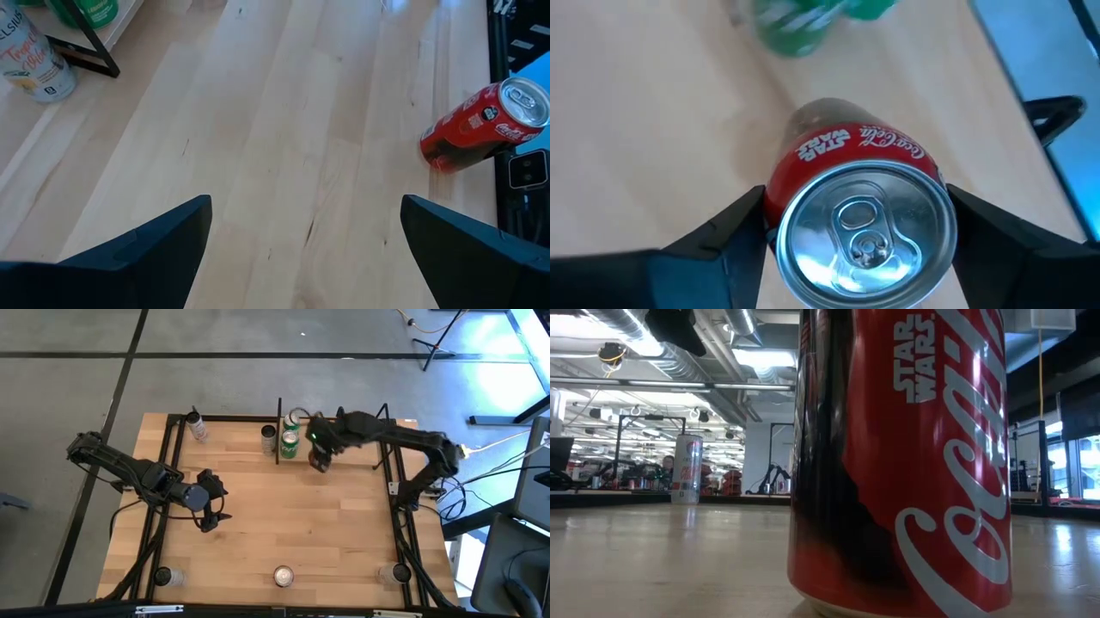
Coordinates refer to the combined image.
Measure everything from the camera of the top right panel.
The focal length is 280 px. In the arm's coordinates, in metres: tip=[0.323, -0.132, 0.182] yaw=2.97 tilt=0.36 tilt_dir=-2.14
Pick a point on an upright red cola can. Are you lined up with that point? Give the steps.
Upright red cola can: at (855, 213)
Where the gripper would land: (852, 201)
Gap right in the image ~ -0.005 m
Gap up in the image ~ 0.001 m
Image right, in the arm's axes = (cos(yaw), sin(yaw)) = (cos(2.97), sin(2.97)) = (-0.985, 0.171)
Image up, in the arm's axes = (-sin(yaw), cos(yaw)) = (-0.171, -0.985)
Move = gap right * image right + gap up * image up = -0.005 * (-0.985, 0.171) + 0.001 * (-0.171, -0.985) = (0.005, -0.002) m
Target = tip + move = (0.323, -0.132) + (0.005, -0.002) = (0.328, -0.134) m
Length of the move = sqrt(0.005**2 + (-0.002)**2) = 0.005 m
Lined up (within 0.02 m)? 0.005 < 0.02, so yes
